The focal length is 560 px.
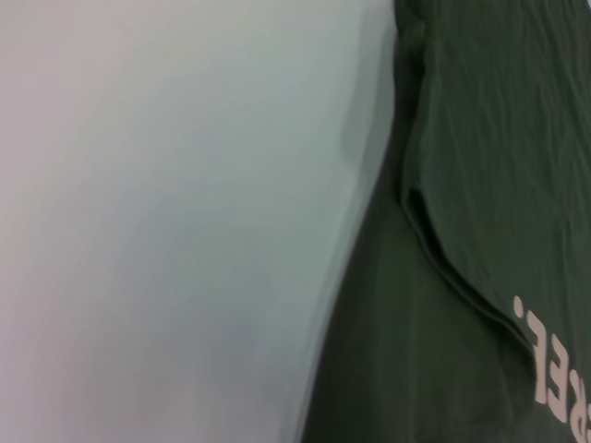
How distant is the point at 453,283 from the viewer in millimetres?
273

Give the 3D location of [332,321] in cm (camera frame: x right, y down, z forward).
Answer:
(1.6, 3.6, 21.1)

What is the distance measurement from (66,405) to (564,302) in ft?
1.240

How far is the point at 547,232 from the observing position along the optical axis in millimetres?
410

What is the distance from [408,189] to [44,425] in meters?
0.171

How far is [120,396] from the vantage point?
0.467 ft

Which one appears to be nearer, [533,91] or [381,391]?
[381,391]

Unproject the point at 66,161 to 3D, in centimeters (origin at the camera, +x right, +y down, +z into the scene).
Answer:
(-5.6, -1.6, 14.4)

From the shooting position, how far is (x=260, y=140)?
20.0 cm

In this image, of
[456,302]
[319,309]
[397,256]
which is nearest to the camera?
[319,309]

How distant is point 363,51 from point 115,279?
0.566 ft

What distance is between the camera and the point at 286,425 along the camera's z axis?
0.184 m

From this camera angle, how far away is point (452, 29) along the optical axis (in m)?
0.343

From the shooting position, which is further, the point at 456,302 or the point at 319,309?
the point at 456,302

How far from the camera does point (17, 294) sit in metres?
0.128

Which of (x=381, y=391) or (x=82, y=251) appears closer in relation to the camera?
(x=82, y=251)

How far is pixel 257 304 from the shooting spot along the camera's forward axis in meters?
0.184

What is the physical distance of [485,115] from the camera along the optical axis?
36.0 centimetres

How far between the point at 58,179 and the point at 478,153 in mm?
266

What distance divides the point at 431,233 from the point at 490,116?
0.481ft

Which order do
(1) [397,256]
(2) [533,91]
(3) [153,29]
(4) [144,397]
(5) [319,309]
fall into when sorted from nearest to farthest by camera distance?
1. (4) [144,397]
2. (3) [153,29]
3. (5) [319,309]
4. (1) [397,256]
5. (2) [533,91]

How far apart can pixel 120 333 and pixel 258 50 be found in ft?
0.381

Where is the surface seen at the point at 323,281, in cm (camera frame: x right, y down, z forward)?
(1.3, 2.1, 21.2)
